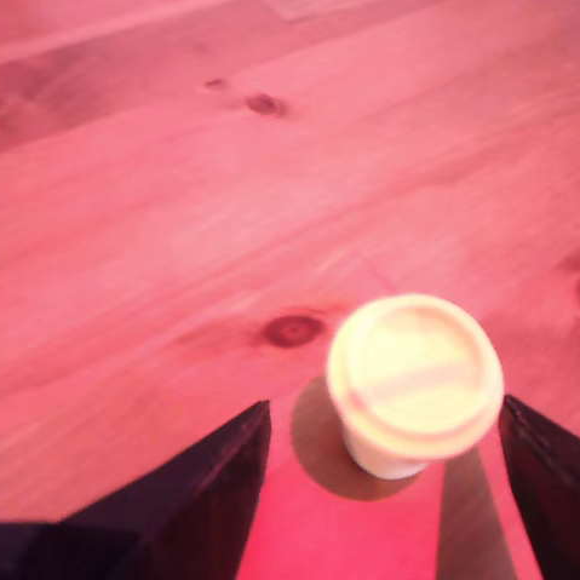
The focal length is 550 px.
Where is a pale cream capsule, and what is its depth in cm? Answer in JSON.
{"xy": [414, 373], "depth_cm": 10.8}
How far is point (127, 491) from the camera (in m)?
0.091
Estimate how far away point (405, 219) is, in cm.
18.6
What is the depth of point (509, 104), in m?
0.228
